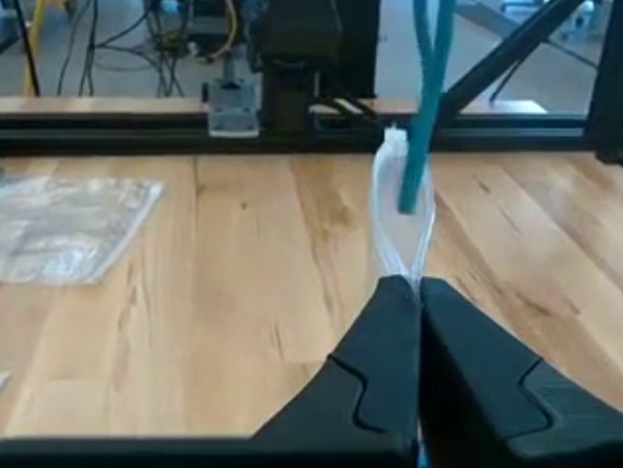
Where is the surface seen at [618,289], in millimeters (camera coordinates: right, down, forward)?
(230, 41, 464)

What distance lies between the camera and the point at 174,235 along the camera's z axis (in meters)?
0.509

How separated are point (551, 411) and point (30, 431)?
33.0 cm

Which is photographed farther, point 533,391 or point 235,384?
point 235,384

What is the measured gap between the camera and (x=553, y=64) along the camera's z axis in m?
3.510

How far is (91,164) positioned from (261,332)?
0.988 ft

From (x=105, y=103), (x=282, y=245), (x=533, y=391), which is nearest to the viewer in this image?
(x=533, y=391)

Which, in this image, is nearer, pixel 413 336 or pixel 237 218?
pixel 413 336

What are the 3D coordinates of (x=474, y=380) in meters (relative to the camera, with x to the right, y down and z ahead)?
(0.018, 0.016, 0.070)

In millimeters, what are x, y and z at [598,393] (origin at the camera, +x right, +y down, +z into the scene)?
(168, 94, 367)

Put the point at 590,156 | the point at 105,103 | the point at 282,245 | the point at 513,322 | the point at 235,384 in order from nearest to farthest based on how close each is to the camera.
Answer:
the point at 235,384 → the point at 513,322 → the point at 282,245 → the point at 590,156 → the point at 105,103

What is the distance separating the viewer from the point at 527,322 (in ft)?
1.400

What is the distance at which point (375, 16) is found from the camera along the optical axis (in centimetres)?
96.5

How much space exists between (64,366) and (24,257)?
132 millimetres

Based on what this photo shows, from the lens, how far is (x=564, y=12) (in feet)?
2.066

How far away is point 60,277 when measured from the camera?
0.455 m

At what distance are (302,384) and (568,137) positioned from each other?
0.482m

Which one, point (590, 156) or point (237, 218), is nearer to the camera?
point (237, 218)

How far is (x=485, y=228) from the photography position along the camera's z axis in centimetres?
54.1

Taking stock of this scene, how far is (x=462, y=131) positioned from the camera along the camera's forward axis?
2.290 ft

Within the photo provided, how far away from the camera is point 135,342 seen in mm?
399

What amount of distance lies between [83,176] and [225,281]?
0.217m

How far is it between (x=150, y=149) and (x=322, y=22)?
21.0cm
